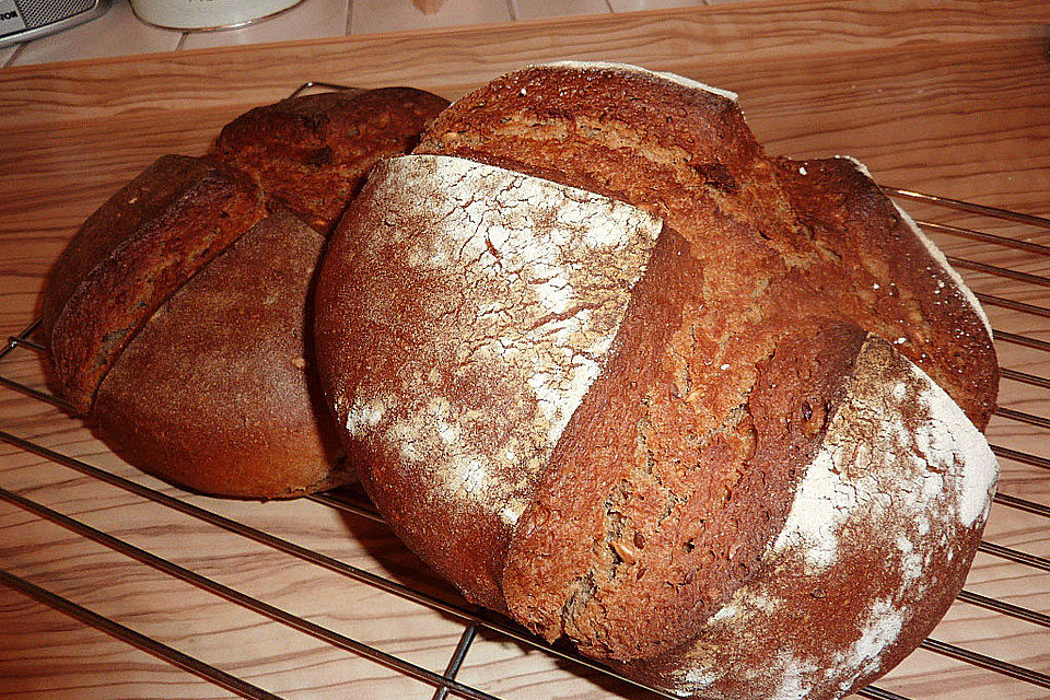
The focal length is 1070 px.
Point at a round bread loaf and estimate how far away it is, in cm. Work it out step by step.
Position in the image: (222, 298)
Edge pixels: (137, 465), (321, 94)
Size in pixels = √((321 - 137)² + (465 - 94)²) = 414 px
Real size ≈ 17.0 cm
Depth = focal length · real size / size in pixels = 1070 · 17.0 / 414 = 43.9 cm
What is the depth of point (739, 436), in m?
0.35
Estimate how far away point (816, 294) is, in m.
0.38
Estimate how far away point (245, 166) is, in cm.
47.3
